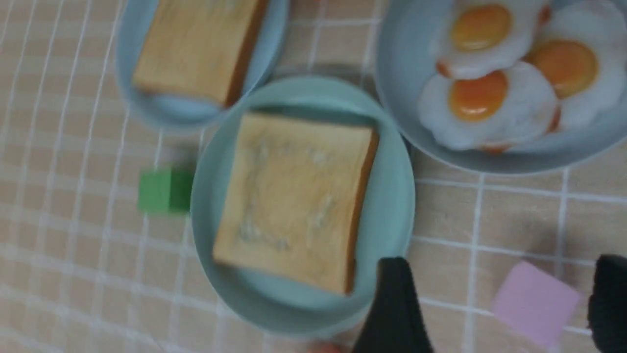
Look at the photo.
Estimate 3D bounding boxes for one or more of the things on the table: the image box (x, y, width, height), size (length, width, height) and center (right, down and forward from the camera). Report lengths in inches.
1. green cube: [138, 169, 55, 45]; [1.7, 1.4, 1.3]; [-4.8, 0.6, 15.3] in

